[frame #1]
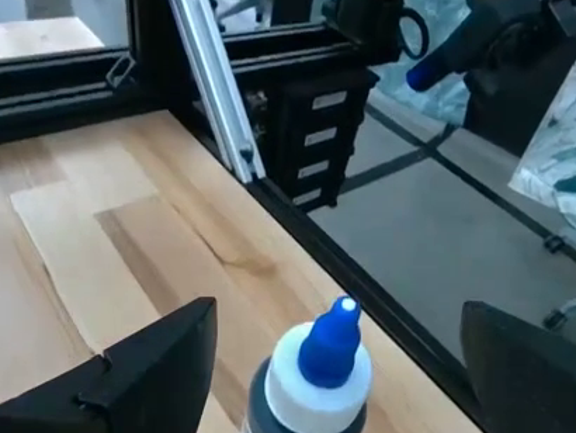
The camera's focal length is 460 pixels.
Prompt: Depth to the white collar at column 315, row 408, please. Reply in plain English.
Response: 112 mm or so.

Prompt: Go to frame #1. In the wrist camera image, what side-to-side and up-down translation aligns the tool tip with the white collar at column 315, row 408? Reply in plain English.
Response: 8 mm left and 21 mm down in the gripper's frame.

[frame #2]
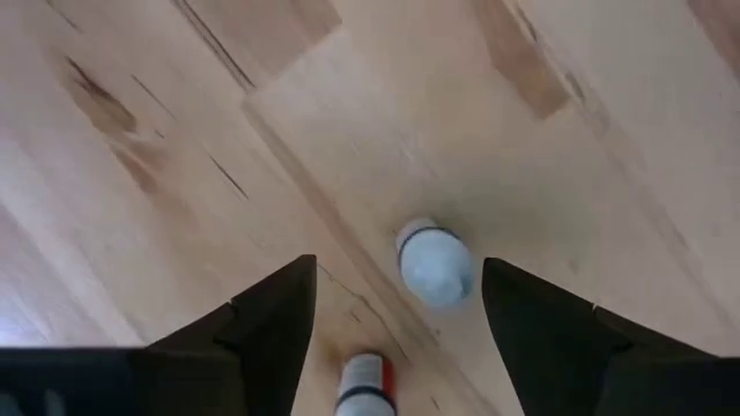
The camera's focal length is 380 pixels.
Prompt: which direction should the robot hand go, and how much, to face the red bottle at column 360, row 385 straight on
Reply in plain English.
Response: You'd go 14 mm left and 32 mm down.

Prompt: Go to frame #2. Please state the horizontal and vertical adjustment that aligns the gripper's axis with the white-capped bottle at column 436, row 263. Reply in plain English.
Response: Just 4 mm right and 17 mm up.

